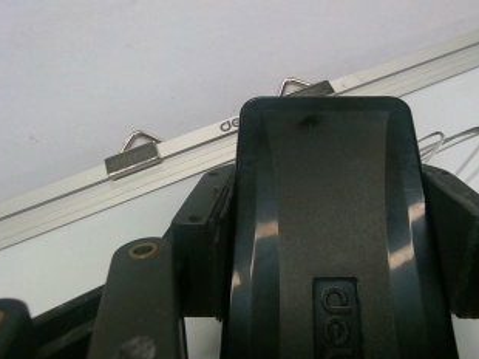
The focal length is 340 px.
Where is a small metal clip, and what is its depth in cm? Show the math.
Location: (135, 158)
Edge pixels: (105, 163), (157, 143)
Apparent size = sqrt((157 - 105)^2 + (163 - 143)^2) = 56 px
Physical size: about 1.9 cm
Distance = focal length * physical size / apparent size = 340 * 1.9 / 56 = 11.5 cm
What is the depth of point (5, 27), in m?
0.169
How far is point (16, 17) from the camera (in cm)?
17.3
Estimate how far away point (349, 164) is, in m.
0.085
